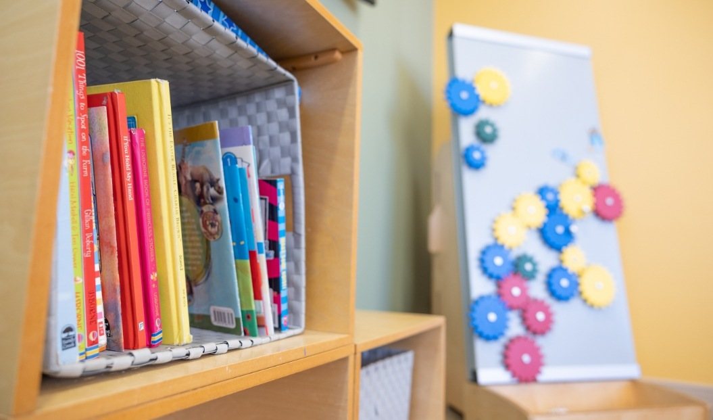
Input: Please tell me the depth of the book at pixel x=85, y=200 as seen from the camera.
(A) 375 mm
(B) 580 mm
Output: (B) 580 mm
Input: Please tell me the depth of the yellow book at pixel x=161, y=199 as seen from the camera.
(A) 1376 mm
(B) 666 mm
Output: (B) 666 mm
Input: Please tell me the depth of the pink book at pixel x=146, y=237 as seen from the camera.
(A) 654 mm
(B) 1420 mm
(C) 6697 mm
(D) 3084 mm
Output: (A) 654 mm
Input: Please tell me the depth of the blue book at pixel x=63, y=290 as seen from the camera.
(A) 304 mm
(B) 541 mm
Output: (B) 541 mm
